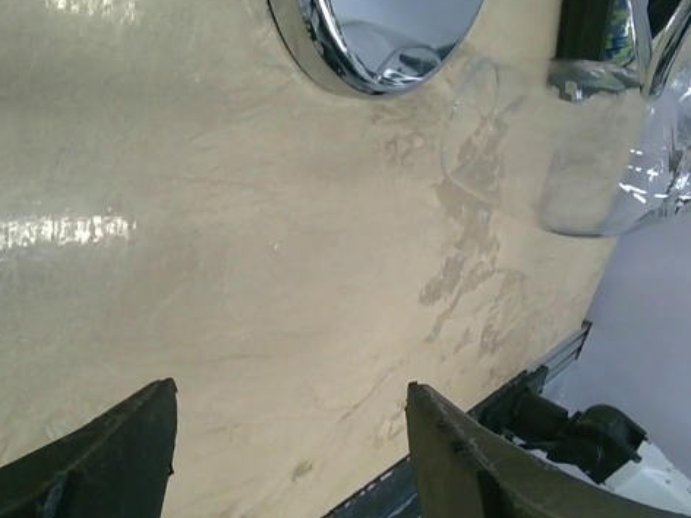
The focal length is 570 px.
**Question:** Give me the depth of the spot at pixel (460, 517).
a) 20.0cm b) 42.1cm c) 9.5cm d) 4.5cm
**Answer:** c) 9.5cm

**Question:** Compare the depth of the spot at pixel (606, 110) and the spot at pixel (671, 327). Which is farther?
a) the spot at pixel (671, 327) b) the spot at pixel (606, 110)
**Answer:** a) the spot at pixel (671, 327)

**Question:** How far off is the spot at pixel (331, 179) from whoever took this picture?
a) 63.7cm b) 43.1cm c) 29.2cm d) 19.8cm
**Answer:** c) 29.2cm

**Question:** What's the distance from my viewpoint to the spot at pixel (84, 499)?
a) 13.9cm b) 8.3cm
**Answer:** b) 8.3cm

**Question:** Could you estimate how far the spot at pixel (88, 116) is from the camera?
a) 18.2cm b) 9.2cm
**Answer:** a) 18.2cm

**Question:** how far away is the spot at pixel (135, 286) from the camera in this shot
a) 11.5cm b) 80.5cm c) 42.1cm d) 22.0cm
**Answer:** d) 22.0cm

